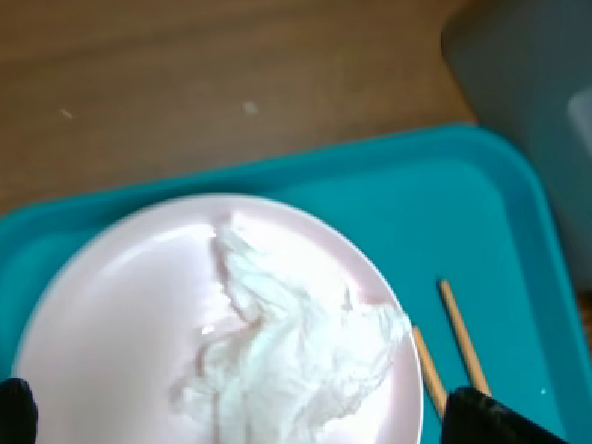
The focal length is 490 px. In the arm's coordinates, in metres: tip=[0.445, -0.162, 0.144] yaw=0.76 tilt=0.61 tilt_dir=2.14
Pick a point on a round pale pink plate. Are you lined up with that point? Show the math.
Round pale pink plate: pixel (135, 301)
Going straight down, the gripper lands at: (199, 343)
Gap right in the picture ≈ -0.032 m
Gap up in the picture ≈ 0.020 m
Picture right, in the arm's axes = (cos(yaw), sin(yaw)) = (cos(0.76), sin(0.76)) = (0.725, 0.689)
Picture up, in the arm's axes = (-sin(yaw), cos(yaw)) = (-0.689, 0.725)
Move = gap right × picture right + gap up × picture up = -0.032 × (0.725, 0.689) + 0.020 × (-0.689, 0.725) = (-0.037, -0.008) m
Target = tip + move = (0.445, -0.162) + (-0.037, -0.008) = (0.408, -0.170) m
Length of the move = √((-0.037)² + (-0.008)²) = 0.038 m
Lined up (within 0.02 m)? 0.038 ≥ 0.02, so no
